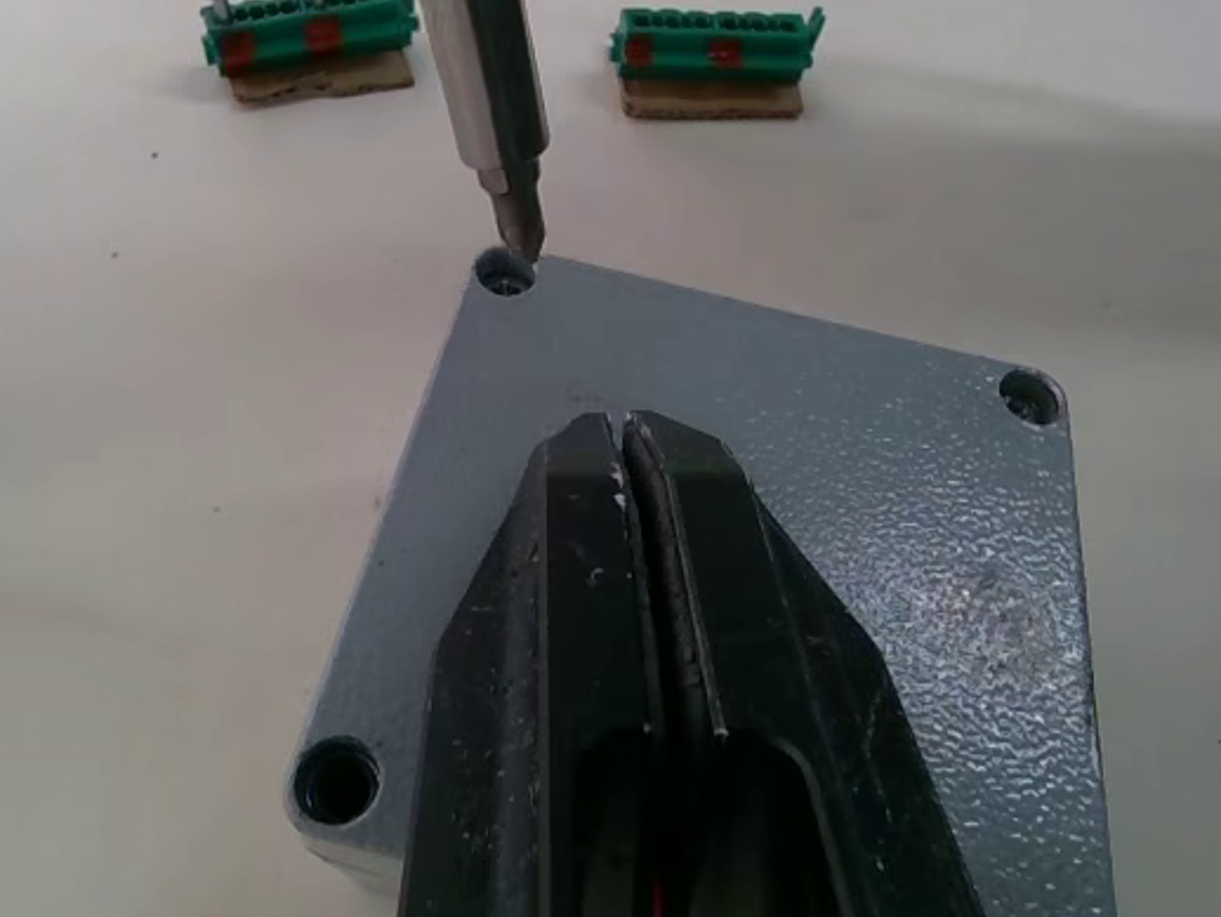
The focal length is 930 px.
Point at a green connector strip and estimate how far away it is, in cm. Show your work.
Position in the image: (656, 43)
Edge pixels: (611, 48), (814, 45)
Size in pixels = sqrt((814 - 611)**2 + (48 - 45)**2) = 203 px
True size ~ 4.4 cm
Depth = focal length * true size / size in pixels = 930 * 4.4 / 203 = 20.2 cm
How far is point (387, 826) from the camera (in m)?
0.080
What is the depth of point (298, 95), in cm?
20.2
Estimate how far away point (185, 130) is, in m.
0.195
